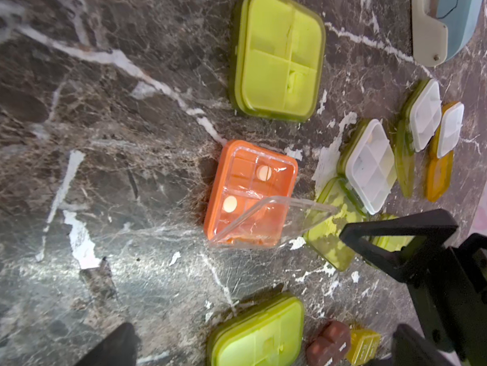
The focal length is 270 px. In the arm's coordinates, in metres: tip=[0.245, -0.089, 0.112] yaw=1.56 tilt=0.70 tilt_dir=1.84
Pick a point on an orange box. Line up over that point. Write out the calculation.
Orange box: at (249, 191)
Where the gripper would land: (163, 232)
Error right in the picture ≈ 0.057 m
Error up in the picture ≈ 0.018 m
Picture right, in the arm's axes = (cos(yaw), sin(yaw)) = (cos(1.56), sin(1.56)) = (0.011, 1.000)
Picture up, in the arm's axes = (-sin(yaw), cos(yaw)) = (-1.000, 0.011)
Move = error right × picture right + error up × picture up = 0.057 × (0.011, 1.000) + 0.018 × (-1.000, 0.011) = (-0.017, 0.057) m
New position = tip + move = (0.245, -0.089) + (-0.017, 0.057) = (0.228, -0.032) m
Length of the move = √((-0.017)² + 0.057²) = 0.059 m
Lined up before moving (within 0.02 m)? 0.059 ≥ 0.02, so no
